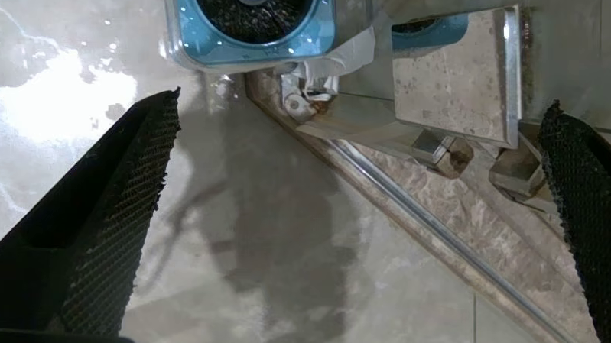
I want to know how far the surface at (113, 88) is from the camera. Use cm. A rough figure will do. Don't use digits. -> Forty-five centimetres
Give me the depth of the surface at (22, 113). Use cm. A rough figure will do. Don't use digits. -> Forty-three centimetres
Checking: how far is the surface at (377, 176) from my camera right now (cm)? A rough figure will do. Don't use digits. -> Fifty centimetres
Range to the surface at (257, 293) (cm)? A rough figure will do. Don't use digits. -> Fifty-three centimetres
